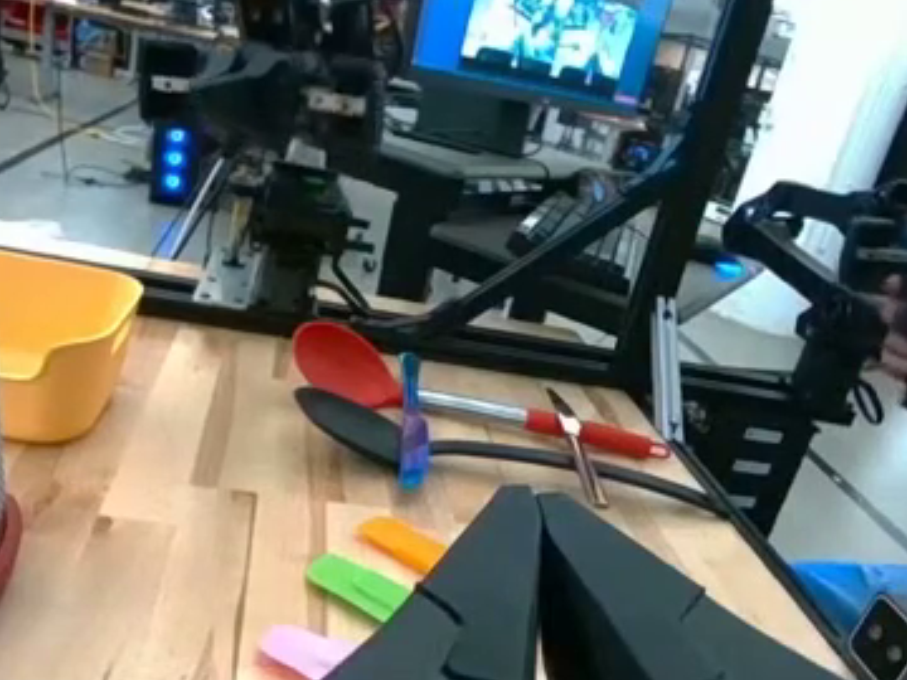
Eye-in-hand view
[request] How far should the hand move laterally to line up with the black spoon at pixel column 366, row 431, in centimeters? Roughly is fine.
[reply] 7 cm left
[request] How long is a straight line from the fingertips to the red spoon at pixel column 343, row 368, in centimeters? Roughly is fine.
[reply] about 44 cm
[request] Find the distance between the black spoon at pixel column 366, row 431 and the camera. Answer in centimeters. Roughly is fine.
[reply] about 49 cm
